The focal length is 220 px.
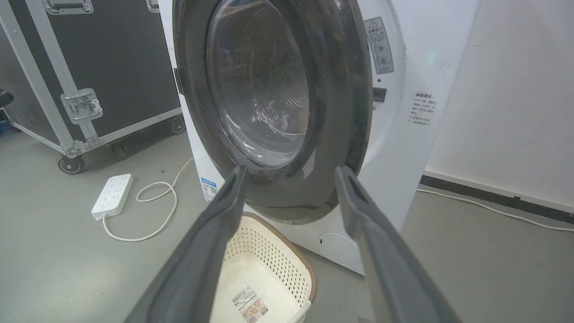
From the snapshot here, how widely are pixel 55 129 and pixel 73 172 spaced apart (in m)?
0.312

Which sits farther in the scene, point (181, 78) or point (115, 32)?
point (115, 32)

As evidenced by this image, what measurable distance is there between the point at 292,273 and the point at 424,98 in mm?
459

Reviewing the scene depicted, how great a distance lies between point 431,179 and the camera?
89.1 centimetres

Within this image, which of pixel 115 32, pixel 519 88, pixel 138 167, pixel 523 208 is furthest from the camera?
pixel 138 167

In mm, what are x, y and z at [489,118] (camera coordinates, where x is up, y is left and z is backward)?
(141, -676, -708)

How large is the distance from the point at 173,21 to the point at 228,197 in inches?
20.89

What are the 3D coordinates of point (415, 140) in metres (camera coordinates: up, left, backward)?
(0.032, -0.206, -0.348)

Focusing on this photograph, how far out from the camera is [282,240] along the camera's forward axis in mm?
522

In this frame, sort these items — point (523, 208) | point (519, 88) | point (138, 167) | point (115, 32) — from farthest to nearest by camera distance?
point (138, 167), point (115, 32), point (523, 208), point (519, 88)

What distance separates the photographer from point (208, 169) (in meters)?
0.700

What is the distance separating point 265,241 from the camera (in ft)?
1.906

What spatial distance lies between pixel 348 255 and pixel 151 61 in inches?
48.95

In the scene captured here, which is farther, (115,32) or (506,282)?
(115,32)

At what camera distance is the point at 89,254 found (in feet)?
2.164

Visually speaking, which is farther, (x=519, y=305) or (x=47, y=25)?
(x=47, y=25)

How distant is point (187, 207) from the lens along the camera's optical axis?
83.1 centimetres

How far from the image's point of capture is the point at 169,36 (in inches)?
20.29

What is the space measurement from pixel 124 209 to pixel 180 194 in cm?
20.6

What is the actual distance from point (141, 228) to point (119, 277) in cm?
17.9

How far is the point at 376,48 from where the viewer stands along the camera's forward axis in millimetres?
333

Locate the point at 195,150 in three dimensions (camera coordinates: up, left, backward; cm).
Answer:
(3.3, 28.1, -68.1)

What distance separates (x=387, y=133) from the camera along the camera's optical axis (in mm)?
371
